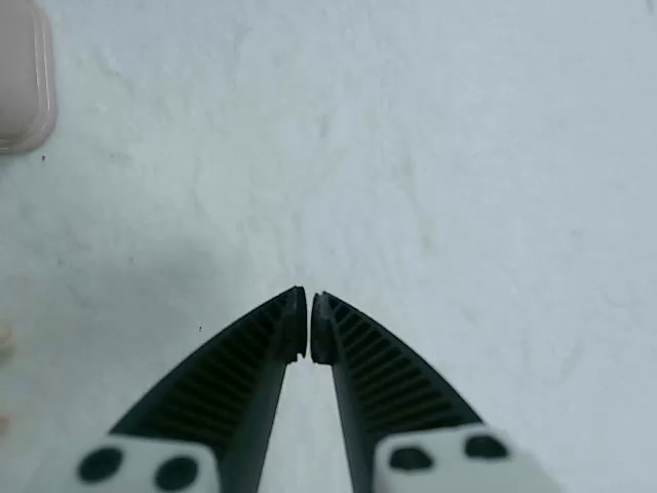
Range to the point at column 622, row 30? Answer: 22.6 centimeters
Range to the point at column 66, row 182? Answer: 20.7 centimeters
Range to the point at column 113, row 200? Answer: 20.7 centimeters
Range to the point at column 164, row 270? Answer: 20.4 centimeters
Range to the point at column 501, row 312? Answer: 20.7 centimeters
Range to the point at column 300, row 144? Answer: 21.3 centimeters
